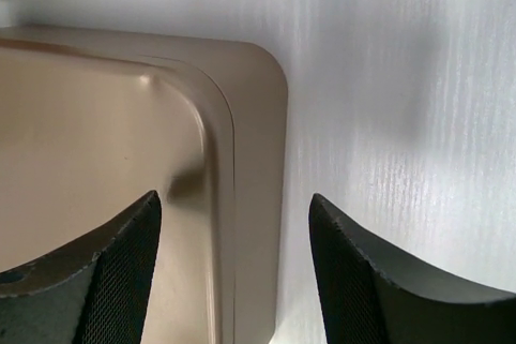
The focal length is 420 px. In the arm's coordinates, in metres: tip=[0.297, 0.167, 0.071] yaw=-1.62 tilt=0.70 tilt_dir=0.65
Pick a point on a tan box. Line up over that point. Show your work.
Tan box: at (60, 124)
Going straight down, the gripper lands at: (233, 202)
Offset right in the picture ≈ -0.072 m
Offset up in the picture ≈ 0.020 m
Picture right, in the arm's axes = (cos(yaw), sin(yaw)) = (cos(-1.62), sin(-1.62)) = (-0.049, -0.999)
Picture up, in the arm's axes = (-sin(yaw), cos(yaw)) = (0.999, -0.049)
Move = offset right · picture right + offset up · picture up = -0.072 · (-0.049, -0.999) + 0.020 · (0.999, -0.049) = (0.024, 0.071) m
Target = tip + move = (0.297, 0.167) + (0.024, 0.071) = (0.321, 0.238) m
Distance to move = √(0.024² + 0.071²) = 0.075 m
Already lined up (within 0.02 m)? 0.075 ≥ 0.02, so no
